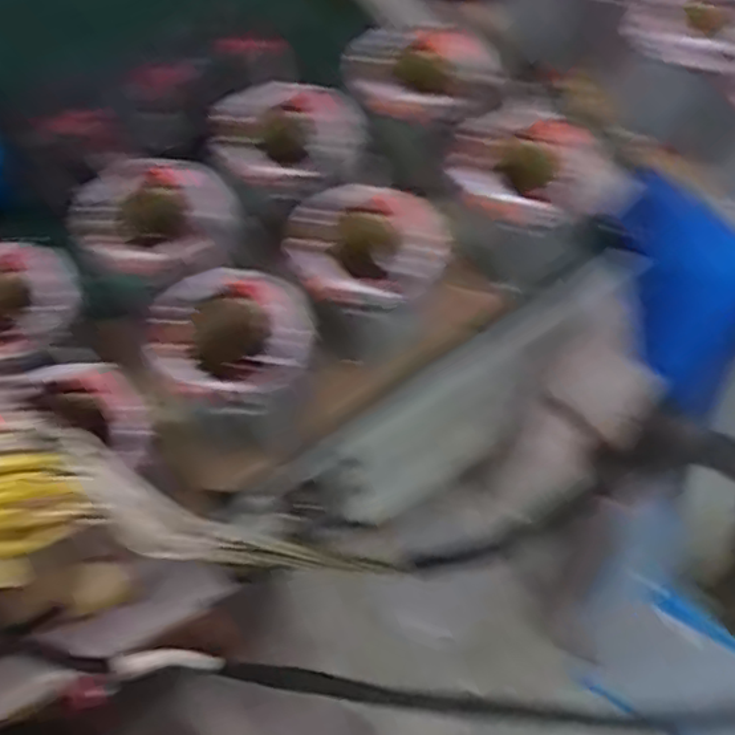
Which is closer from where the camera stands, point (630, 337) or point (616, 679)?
point (630, 337)

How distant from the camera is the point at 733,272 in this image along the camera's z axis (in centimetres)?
103.6

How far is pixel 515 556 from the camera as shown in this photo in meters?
1.423

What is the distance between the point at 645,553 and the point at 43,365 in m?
1.047

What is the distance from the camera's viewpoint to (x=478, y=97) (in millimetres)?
960

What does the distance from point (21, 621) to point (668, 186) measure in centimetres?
87.6

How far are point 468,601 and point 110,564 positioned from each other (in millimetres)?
810

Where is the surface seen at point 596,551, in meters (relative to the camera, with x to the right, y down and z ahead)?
(0.404, 0.325, 1.374)

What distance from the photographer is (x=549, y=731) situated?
1.351 meters

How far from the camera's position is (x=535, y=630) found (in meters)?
1.422

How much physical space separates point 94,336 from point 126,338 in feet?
0.116

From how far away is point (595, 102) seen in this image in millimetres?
963

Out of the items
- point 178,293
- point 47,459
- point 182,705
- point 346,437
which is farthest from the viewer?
point 182,705

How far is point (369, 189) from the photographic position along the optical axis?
0.850 meters

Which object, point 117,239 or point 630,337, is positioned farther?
point 630,337

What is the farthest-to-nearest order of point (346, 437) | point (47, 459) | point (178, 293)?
1. point (346, 437)
2. point (178, 293)
3. point (47, 459)

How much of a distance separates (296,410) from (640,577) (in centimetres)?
75.4

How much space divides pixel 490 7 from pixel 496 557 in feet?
3.012

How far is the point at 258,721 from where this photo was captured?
4.425ft

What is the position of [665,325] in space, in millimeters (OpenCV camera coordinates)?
(422, -59, 1103)

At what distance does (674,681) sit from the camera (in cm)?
131.4

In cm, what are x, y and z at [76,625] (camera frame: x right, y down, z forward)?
(-38.3, 33.9, 102.0)

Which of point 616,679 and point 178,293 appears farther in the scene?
point 616,679
